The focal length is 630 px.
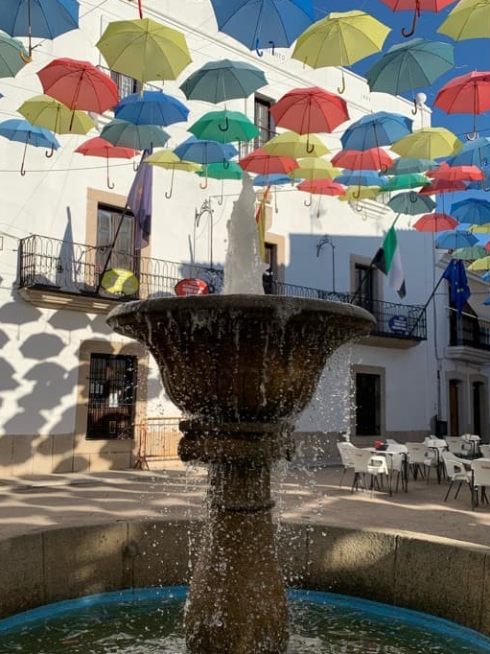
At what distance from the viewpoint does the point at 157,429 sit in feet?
44.2

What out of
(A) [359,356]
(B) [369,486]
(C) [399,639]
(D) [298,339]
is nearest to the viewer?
(D) [298,339]

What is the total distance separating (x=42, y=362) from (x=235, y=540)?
9698 mm

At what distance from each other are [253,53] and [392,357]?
961 cm

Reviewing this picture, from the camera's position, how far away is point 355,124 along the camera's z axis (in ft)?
34.1

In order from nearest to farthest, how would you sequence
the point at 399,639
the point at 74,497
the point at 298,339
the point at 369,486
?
the point at 298,339 < the point at 399,639 < the point at 74,497 < the point at 369,486

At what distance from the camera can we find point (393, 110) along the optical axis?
20.5m

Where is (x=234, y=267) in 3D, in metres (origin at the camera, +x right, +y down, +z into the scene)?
(-0.07, -0.37, 3.85)

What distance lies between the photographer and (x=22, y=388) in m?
11.8

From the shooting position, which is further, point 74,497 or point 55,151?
point 55,151

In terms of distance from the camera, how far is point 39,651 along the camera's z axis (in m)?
3.66

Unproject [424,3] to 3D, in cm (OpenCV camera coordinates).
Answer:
(192, -348, 684)

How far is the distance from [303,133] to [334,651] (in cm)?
780

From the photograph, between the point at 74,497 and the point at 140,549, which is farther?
the point at 74,497

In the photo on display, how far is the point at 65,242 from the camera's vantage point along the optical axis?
1257 cm

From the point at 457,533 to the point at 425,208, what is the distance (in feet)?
29.3

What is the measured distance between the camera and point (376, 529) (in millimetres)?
4524

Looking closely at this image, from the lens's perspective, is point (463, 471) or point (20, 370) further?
point (20, 370)

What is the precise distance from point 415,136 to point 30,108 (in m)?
5.86

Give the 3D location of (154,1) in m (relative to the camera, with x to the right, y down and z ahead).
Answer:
(-2.09, -7.54, 14.54)

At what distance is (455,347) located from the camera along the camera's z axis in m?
21.6

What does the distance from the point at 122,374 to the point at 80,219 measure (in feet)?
11.1

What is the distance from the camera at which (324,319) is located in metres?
3.04
